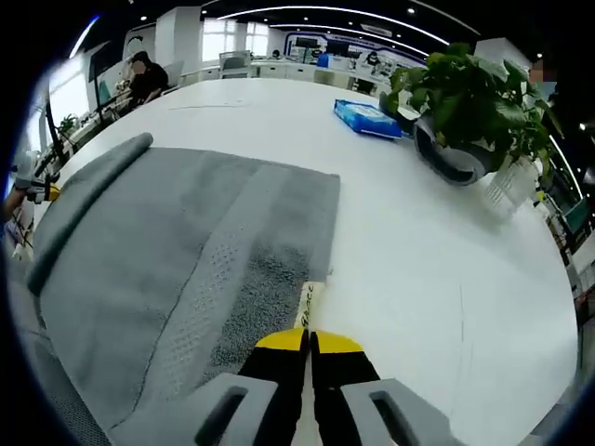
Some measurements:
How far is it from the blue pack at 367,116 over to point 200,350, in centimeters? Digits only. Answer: 43.0
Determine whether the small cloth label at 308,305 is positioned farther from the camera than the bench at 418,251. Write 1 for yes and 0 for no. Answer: 0
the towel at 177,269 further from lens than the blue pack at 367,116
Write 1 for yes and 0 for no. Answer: 0
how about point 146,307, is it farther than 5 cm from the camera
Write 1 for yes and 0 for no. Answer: 1
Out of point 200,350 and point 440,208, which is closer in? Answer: point 200,350
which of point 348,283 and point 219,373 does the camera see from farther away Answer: point 348,283
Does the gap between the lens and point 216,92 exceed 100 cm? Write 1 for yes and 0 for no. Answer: 0
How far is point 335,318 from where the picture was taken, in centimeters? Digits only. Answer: 12.6
